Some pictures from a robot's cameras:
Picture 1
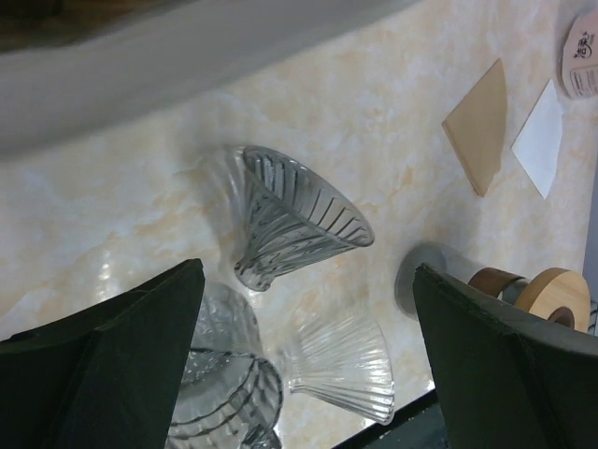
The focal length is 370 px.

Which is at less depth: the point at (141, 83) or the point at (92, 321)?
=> The point at (92, 321).
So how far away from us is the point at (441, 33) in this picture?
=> 36.1 cm.
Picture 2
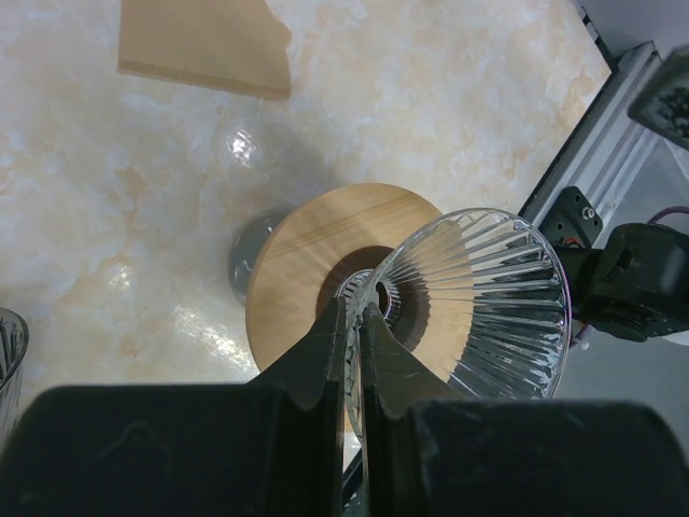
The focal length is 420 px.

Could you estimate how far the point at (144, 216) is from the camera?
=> 28.4 cm.
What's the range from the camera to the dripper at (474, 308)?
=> 19.9 cm.
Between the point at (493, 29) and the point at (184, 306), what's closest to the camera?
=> The point at (184, 306).
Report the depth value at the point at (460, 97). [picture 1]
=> 39.2 cm.
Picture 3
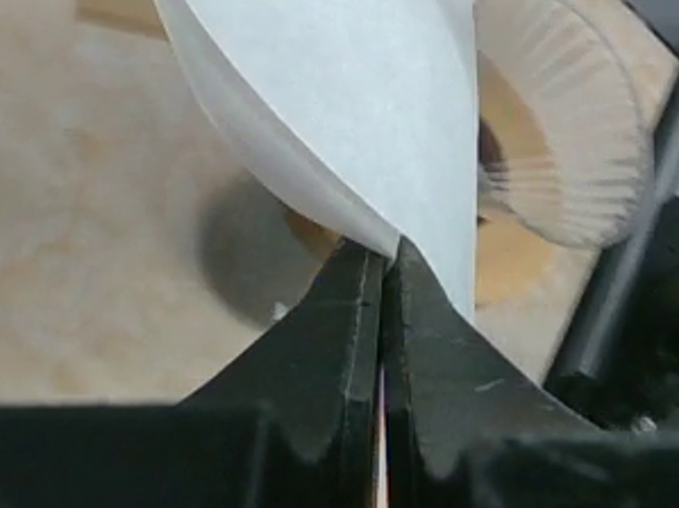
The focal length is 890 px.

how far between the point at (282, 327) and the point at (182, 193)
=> 35.6 cm.
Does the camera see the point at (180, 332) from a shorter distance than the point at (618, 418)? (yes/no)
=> Yes.
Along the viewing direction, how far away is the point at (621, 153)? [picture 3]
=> 33.7 cm.
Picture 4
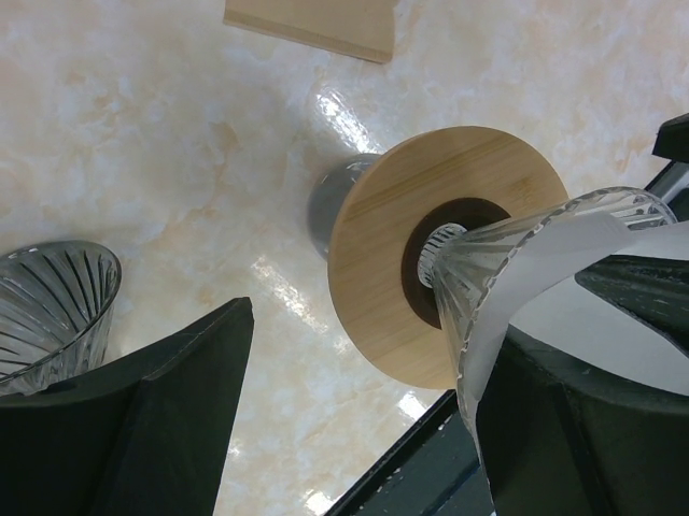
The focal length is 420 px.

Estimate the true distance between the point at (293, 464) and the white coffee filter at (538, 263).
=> 30.8 cm.
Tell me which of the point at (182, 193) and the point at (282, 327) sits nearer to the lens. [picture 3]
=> The point at (282, 327).
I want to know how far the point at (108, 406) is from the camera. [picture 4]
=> 6.5 cm.
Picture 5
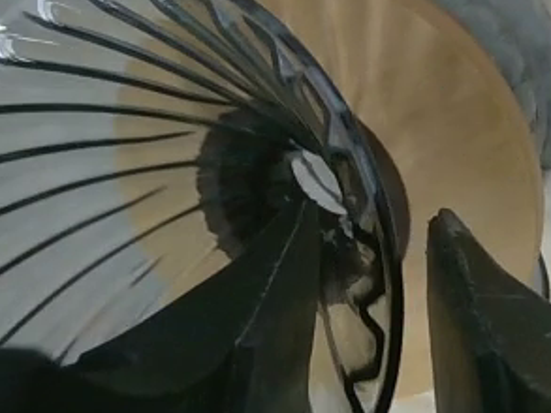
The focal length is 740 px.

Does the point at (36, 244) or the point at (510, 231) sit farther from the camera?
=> The point at (36, 244).
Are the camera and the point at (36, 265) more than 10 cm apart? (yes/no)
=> Yes.
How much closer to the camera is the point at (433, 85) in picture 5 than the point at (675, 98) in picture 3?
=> 54.8 cm.
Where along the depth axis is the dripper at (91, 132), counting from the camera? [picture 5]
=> 18.4 cm.
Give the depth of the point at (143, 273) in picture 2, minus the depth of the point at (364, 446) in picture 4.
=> -7.5 cm.
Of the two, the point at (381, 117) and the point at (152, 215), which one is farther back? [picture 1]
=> The point at (381, 117).
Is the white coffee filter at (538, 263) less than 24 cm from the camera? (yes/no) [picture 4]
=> Yes.
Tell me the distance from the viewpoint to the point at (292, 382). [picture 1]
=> 34.3 cm.
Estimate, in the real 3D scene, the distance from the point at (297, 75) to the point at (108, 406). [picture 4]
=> 26.6 cm.
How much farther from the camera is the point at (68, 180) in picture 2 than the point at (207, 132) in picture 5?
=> 8.1 cm.
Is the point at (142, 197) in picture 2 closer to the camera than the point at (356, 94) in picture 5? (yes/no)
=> No.
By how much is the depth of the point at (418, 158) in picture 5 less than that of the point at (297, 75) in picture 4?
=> 12.4 cm.
